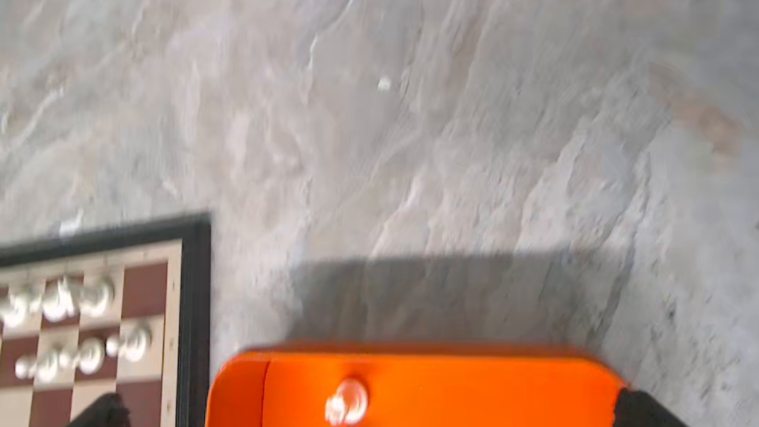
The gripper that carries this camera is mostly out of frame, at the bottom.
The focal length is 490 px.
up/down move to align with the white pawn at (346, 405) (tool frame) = 5.6 inches down
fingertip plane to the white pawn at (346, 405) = 4.3 inches
